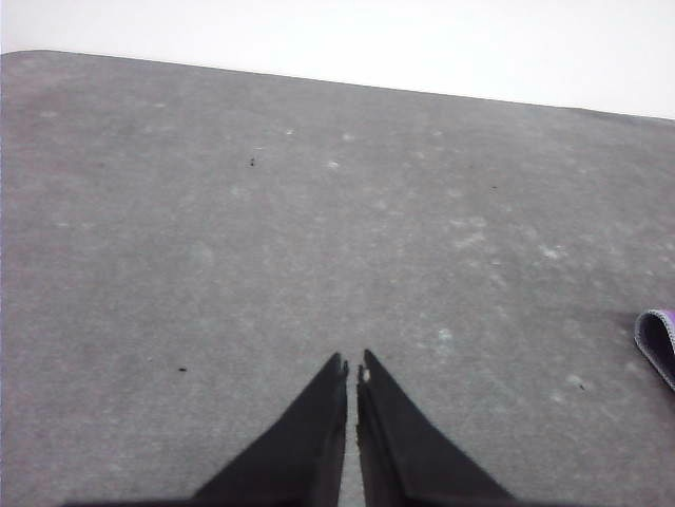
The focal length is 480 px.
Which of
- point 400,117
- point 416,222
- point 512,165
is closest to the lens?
point 416,222

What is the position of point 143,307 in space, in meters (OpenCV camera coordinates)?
(-0.122, 0.032, 0.283)

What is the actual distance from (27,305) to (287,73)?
1.656ft

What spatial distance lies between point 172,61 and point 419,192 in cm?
42.8

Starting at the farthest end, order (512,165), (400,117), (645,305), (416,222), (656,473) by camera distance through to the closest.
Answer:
1. (400,117)
2. (512,165)
3. (416,222)
4. (645,305)
5. (656,473)

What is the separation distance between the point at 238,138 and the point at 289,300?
251 mm

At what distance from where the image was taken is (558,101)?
0.721m

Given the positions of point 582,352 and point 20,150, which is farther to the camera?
point 20,150

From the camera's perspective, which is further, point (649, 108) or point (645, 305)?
point (649, 108)

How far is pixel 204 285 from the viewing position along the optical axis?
0.306 m

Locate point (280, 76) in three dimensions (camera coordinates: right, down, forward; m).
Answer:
(-0.101, -0.250, 0.684)

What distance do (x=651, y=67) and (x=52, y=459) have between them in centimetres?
82.6

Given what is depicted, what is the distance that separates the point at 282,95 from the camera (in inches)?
24.52

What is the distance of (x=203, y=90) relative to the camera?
23.59 inches

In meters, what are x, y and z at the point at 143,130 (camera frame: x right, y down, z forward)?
(-0.207, -0.122, 0.480)

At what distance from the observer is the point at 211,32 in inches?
25.34

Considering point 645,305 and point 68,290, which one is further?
point 645,305

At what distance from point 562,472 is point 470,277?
0.149 meters

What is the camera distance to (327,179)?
449mm

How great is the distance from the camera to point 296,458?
77 millimetres

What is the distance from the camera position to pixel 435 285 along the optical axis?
33.7cm

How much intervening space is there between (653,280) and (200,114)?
1.531ft

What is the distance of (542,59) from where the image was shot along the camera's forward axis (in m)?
0.684
